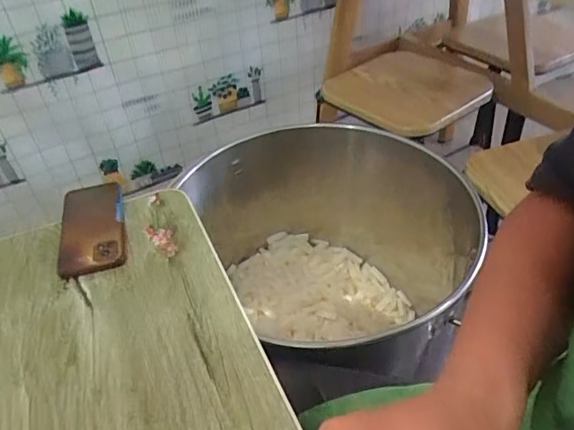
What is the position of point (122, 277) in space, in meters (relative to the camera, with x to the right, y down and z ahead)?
(-0.189, 0.072, 0.563)

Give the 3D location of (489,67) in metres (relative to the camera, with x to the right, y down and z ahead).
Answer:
(0.521, -0.381, 1.257)

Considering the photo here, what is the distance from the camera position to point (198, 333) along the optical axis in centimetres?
49.7

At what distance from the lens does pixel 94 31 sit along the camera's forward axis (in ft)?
3.487

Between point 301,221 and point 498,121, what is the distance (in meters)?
0.467

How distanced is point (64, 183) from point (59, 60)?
0.934ft

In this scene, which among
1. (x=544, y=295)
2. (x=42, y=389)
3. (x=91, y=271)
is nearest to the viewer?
(x=544, y=295)

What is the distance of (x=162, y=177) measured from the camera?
4.335 ft

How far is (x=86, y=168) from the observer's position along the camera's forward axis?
117.7 centimetres

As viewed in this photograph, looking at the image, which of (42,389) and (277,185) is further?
(277,185)

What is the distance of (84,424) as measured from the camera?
0.433 m

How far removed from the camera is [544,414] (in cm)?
27.2

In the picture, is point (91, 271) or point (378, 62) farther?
point (378, 62)

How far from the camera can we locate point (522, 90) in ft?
3.352

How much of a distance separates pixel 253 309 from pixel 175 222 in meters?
0.320

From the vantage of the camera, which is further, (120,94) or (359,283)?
(120,94)

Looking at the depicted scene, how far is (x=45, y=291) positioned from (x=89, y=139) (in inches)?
27.18

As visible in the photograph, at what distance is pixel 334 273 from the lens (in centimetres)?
100.8

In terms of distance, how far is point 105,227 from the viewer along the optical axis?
0.614 metres

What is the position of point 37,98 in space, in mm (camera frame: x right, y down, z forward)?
(-534, -249, 1046)

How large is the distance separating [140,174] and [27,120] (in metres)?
0.300

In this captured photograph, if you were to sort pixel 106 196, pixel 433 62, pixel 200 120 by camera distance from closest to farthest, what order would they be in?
pixel 106 196 → pixel 433 62 → pixel 200 120

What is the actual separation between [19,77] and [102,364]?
78.5 cm
